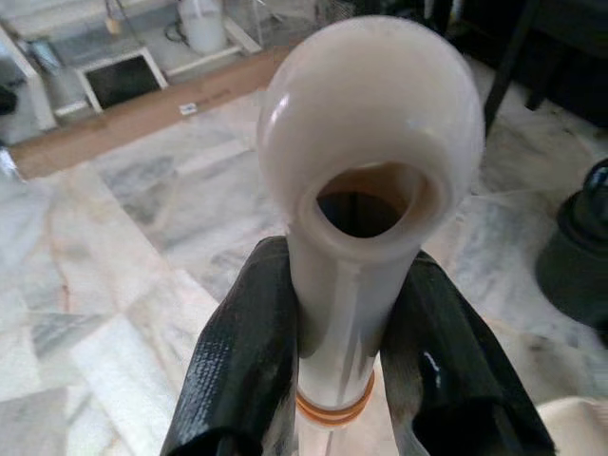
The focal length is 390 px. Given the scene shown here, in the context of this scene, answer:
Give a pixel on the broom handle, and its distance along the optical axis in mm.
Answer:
[365,191], 65 mm

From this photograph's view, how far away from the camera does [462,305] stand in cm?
6.9

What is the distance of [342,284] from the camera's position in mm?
64

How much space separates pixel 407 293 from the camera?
0.242ft

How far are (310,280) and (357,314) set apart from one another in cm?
1.2

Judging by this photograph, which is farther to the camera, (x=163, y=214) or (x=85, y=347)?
(x=163, y=214)

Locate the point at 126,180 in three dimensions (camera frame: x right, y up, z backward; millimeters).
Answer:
(-532, 137, -1143)

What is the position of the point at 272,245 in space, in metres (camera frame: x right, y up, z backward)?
(-0.007, -0.004, -0.079)

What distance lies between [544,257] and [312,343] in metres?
0.956

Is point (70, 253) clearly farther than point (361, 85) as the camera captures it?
Yes

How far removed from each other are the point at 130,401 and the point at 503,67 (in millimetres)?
1143

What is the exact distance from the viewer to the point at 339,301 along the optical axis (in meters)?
0.067

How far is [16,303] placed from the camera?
0.943 meters

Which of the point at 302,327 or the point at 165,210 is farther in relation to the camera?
the point at 165,210

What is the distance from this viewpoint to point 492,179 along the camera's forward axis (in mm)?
1065

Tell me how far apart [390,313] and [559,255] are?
2.923 feet

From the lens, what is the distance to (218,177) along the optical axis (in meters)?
1.124

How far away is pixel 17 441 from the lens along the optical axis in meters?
0.787
